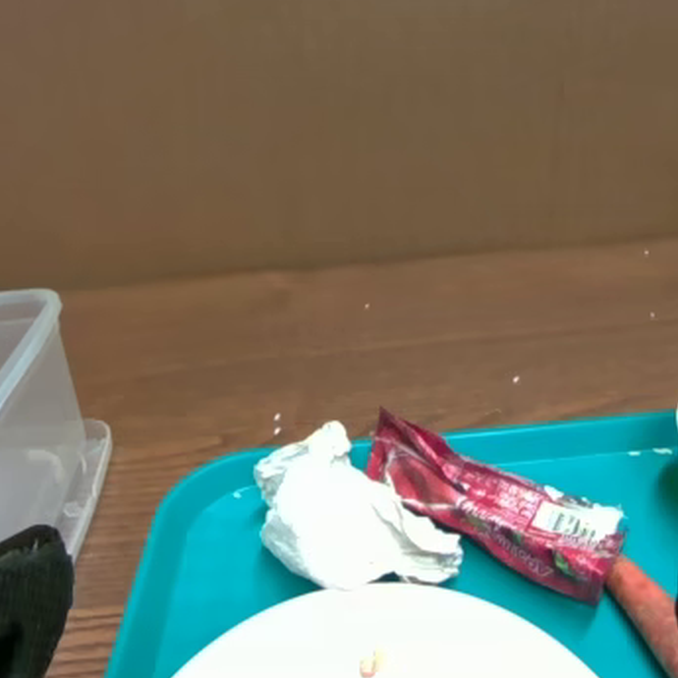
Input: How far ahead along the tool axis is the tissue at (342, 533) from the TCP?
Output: 14.2 centimetres
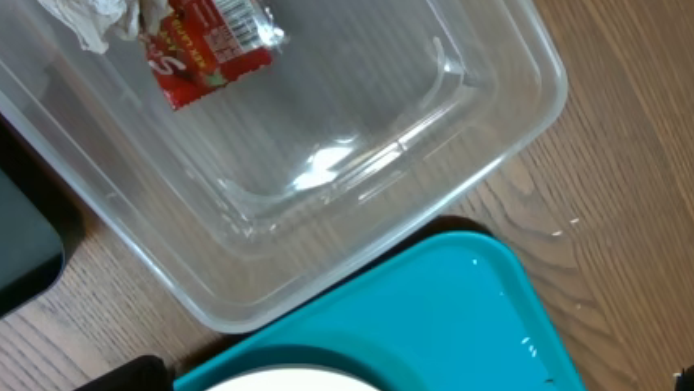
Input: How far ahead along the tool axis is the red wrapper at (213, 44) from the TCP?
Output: 19.7 centimetres
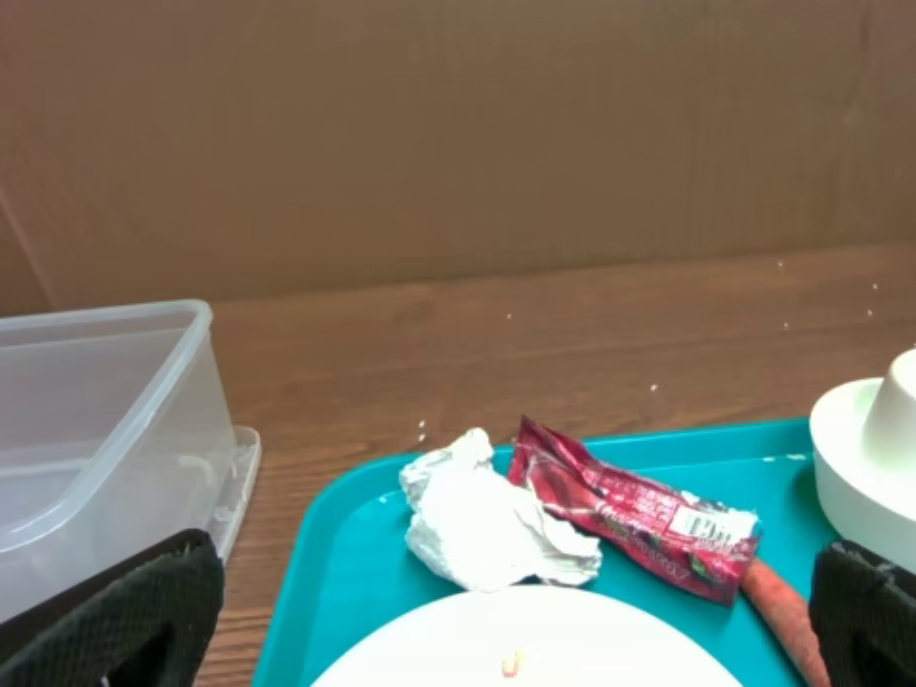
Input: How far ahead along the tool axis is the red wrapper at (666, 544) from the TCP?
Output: 13.7 centimetres
